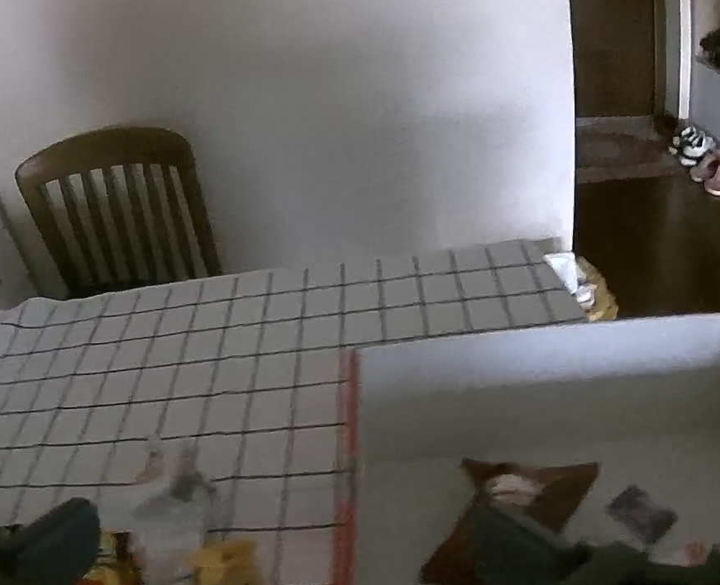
Taking point (425, 311) as the closer one, how much farther is point (698, 3) (m)? Just the number. 1.74
Taking point (460, 558) as the closer one, how much farther is point (120, 212) (m)? Just the number. 0.92
Taking point (465, 327) as the closer one, how much farther is point (66, 252) (m)? Just the number. 0.75
Quick one: depth of point (279, 140) (m)? Just the number. 1.23
distance from point (120, 212) to point (425, 311) (m)? Just the number. 0.91
If you measured straight from point (465, 327) to point (279, 140) with a ruler, what would you get (m)? Just the number. 0.81
How far is point (66, 252) away from point (698, 3) (m)? Just the number. 2.77
